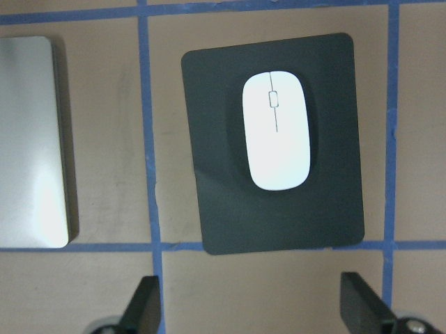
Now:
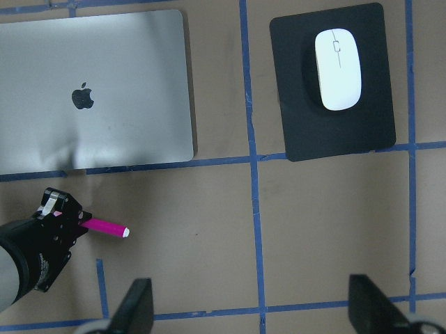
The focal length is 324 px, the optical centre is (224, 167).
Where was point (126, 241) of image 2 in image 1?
out of view
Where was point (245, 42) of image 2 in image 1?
[146, 85]
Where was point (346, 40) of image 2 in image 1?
[289, 91]
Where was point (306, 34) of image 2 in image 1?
[234, 76]
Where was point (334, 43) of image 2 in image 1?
[271, 94]
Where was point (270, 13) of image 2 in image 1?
[182, 45]
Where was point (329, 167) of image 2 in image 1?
[264, 266]
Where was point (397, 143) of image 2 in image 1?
[366, 239]
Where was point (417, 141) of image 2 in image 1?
[396, 238]
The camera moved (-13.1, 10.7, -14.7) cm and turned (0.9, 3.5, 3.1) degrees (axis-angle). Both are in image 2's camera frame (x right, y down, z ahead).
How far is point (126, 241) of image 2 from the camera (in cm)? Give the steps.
Same point in image 1: out of view, so can't triangulate
Depth ≈ 49.7 cm
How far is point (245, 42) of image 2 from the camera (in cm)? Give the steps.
Same point in image 1: (146, 85)
Lens distortion: small
With the camera's turn undone = (146, 85) rotated by (-0.9, -3.5, -3.1) degrees = (121, 94)
Disparity in x = 121 - 245 = -124 px
Pixels from centre = 121 - 224 = -103 px
Depth = (focal length · move right - pixels from centre · move ahead) / disparity = (324 · (-13.1) - (-103) · (-14.7)) / (-124) = (-4244.4 - 1514.1) / (-124) = -5758.5 / (-124) = 46.4 cm
